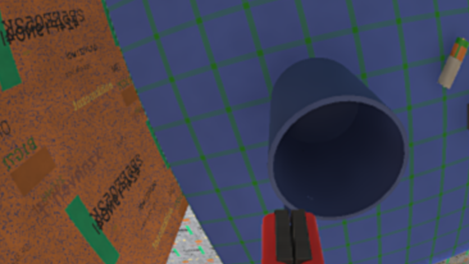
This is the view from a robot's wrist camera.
### What left-right and up-down translation of the end effector aligns it with the battery, leaving depth alone? Reply in plain English.
Correction is 6.5 inches right and 2.2 inches up.

### Estimate the left/right move needed to align the gripper with the mug. Reply in plain English.
For the mug: 2.0 inches right.

### Which way must you shift to be aligned with the point at (259, 85): left or right? Reply in plain English.
Hmm, left.

### Want to know: the point at (427, 30) or the point at (322, 72), nearer the gripper tips? Reply in plain English.
I'd say the point at (322, 72).

### What's the along-axis gap between the gripper tips and the mug? Reply in plain English.
5.2 inches or so.

### What's the depth of the battery in this frame? Reply in plain English.
Its depth is about 8.6 inches.

### Does the TCP fall short of the point at (259, 85) after 4 inches along its heading? Yes or no?
yes

